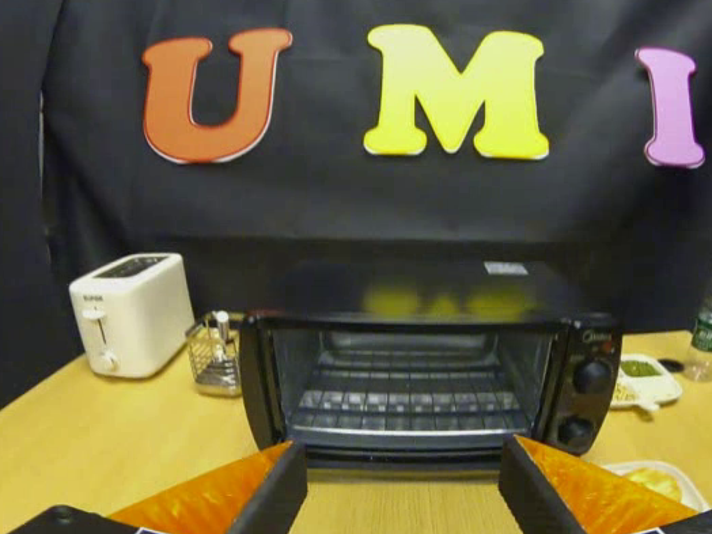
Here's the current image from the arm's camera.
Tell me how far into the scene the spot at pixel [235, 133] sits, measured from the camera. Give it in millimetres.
I'd say 695mm.
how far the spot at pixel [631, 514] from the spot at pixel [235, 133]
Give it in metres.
It comes to 0.753m.
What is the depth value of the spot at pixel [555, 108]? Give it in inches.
Somewhere near 25.8in.
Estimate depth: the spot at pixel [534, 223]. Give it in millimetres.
The depth is 694mm.
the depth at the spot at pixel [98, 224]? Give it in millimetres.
The depth is 746mm.
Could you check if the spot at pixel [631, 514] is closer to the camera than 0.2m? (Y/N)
Y
